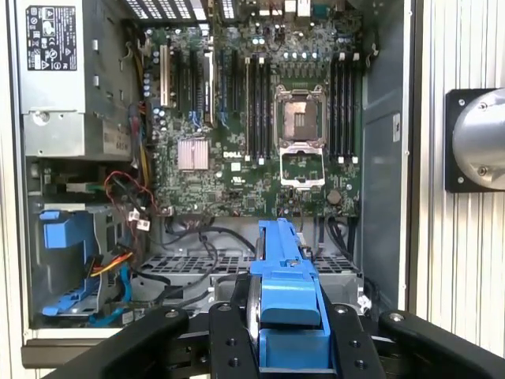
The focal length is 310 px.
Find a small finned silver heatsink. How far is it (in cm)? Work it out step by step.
Pixel: (192, 154)
Edge pixels: (193, 137), (193, 170)
Apparent span = 170 - 137 = 33 px
Physical span: about 4.7 cm
Depth = focal length * physical span / apparent span = 310 * 4.7 / 33 = 44.2 cm
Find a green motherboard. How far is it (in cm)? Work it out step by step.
Pixel: (252, 134)
Edge pixels: (147, 116), (360, 113)
Apparent span = sqrt((360 - 147)^2 + (116 - 113)^2) = 213 px
Physical span: about 31.4 cm
Depth = focal length * physical span / apparent span = 310 * 31.4 / 213 = 45.7 cm
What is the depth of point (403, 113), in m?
0.317
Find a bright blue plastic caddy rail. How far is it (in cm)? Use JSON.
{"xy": [285, 275], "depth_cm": 11.6}
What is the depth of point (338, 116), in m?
0.455
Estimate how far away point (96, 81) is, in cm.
33.4
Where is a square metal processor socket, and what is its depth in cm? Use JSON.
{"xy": [301, 114], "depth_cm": 45.6}
